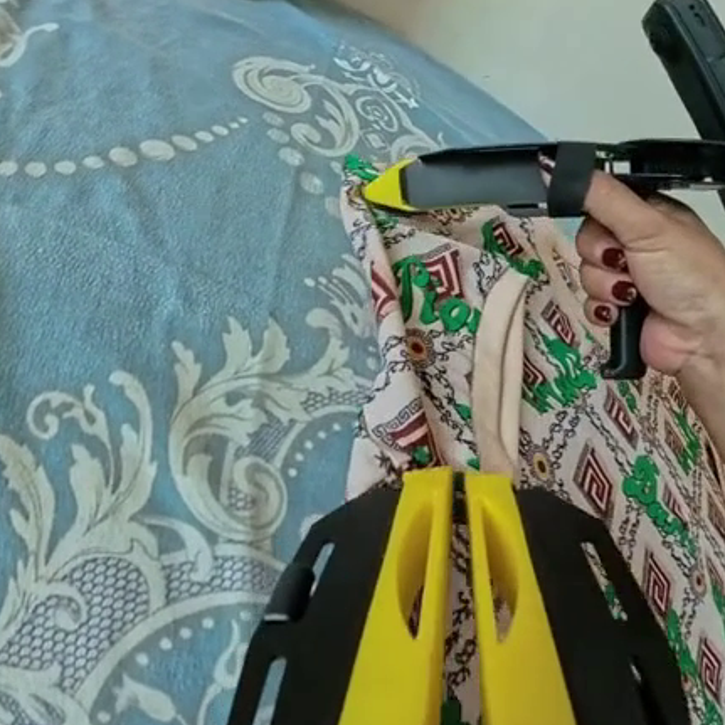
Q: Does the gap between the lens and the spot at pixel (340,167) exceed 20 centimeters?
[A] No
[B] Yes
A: [B] Yes
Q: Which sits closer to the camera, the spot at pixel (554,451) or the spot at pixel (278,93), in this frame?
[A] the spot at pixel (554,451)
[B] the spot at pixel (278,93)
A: [A] the spot at pixel (554,451)
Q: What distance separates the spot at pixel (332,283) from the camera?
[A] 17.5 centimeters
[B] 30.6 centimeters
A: [B] 30.6 centimeters
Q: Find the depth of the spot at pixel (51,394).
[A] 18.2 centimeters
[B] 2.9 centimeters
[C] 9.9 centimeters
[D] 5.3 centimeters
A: [A] 18.2 centimeters
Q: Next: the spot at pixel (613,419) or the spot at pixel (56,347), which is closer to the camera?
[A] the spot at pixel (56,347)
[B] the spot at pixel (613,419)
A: [A] the spot at pixel (56,347)
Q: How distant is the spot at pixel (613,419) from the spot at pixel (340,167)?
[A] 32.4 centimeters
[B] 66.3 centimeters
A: [A] 32.4 centimeters
